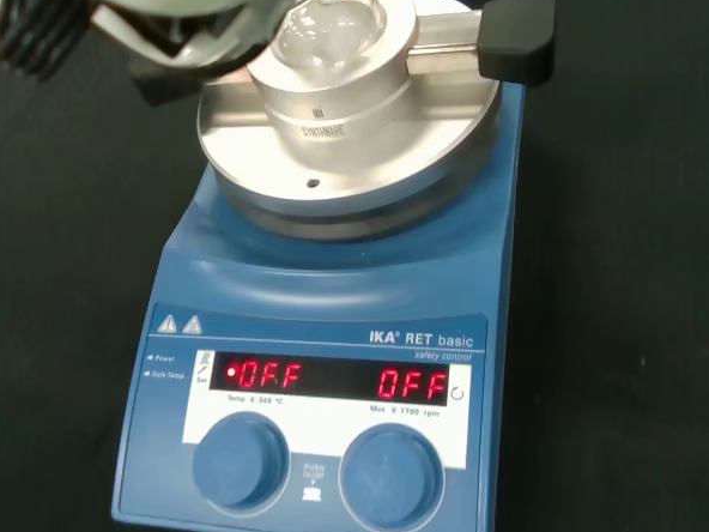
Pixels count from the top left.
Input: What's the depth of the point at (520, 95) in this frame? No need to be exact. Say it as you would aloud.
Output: Three hundred fifty millimetres.
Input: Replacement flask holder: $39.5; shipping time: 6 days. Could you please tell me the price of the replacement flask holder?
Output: $39.5
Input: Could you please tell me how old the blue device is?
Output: Can't tell from the photo.
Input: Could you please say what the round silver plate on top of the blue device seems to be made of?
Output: It seems to be made of metal.
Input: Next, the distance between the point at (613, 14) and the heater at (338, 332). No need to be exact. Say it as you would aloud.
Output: Two hundred ninety-seven millimetres.
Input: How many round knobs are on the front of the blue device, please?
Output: Two knobs.
